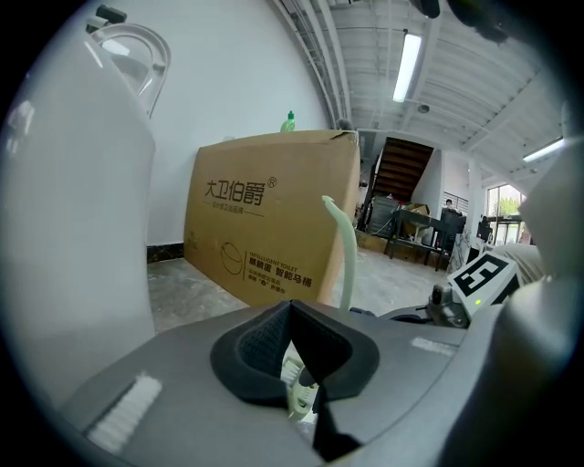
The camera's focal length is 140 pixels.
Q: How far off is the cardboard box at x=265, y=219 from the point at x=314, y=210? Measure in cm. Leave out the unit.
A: 16
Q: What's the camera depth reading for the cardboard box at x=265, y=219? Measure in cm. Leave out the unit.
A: 43
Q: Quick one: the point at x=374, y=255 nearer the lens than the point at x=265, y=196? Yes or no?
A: no
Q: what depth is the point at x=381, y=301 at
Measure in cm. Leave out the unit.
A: 68
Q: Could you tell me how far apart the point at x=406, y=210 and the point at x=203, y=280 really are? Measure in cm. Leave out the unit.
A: 280
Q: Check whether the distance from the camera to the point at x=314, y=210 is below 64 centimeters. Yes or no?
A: yes
